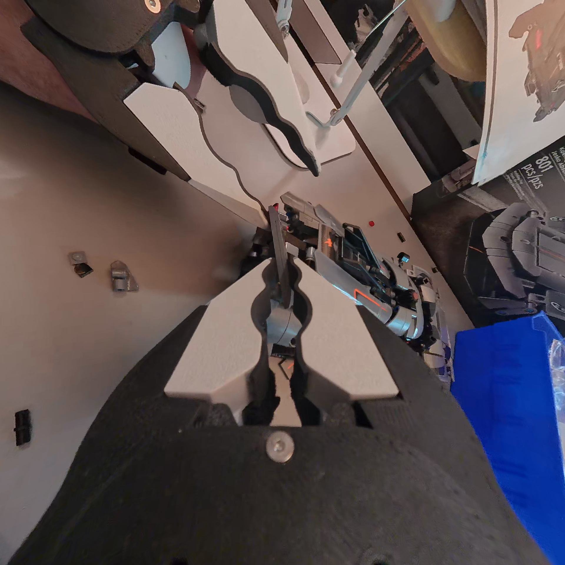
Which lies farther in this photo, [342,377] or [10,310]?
[10,310]

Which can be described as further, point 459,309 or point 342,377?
point 459,309

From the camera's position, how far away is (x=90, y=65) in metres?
0.099

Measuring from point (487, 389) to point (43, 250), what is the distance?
446 mm

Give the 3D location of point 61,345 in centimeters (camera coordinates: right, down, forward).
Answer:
(-13.0, 3.7, 14.0)

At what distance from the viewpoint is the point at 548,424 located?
223 millimetres

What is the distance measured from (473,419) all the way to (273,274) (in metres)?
0.318

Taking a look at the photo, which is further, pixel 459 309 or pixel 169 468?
pixel 459 309

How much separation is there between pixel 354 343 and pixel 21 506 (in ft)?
0.588

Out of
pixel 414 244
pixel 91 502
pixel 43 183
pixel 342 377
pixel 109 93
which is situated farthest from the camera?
pixel 414 244

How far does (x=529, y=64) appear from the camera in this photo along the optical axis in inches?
6.85

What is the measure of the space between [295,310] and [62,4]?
0.146 metres

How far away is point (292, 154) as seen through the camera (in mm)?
292

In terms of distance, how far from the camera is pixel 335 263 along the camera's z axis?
0.163 meters

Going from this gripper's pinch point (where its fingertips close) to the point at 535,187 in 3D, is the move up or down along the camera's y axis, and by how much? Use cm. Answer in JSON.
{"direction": "up", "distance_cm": 10.2}

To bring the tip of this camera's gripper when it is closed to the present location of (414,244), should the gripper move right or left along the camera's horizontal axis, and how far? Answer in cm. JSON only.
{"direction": "right", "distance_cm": 21.6}

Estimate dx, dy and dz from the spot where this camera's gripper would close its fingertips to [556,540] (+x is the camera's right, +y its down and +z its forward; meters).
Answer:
(0.206, 0.209, 0.026)

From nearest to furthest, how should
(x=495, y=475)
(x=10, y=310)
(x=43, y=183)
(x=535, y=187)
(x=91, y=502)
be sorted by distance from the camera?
(x=91, y=502) < (x=10, y=310) < (x=43, y=183) < (x=495, y=475) < (x=535, y=187)

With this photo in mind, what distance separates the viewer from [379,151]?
419mm

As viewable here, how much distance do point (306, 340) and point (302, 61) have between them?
1.496 feet

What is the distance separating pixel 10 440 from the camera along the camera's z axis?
120mm

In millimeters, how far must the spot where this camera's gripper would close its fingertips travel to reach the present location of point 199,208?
107

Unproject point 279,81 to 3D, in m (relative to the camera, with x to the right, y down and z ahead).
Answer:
(-0.002, -0.112, 0.133)

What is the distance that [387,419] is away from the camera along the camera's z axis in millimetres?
58

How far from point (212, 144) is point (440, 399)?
268mm

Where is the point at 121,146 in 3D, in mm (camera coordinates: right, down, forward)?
(-129, -109, 191)

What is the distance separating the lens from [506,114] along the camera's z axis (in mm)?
192
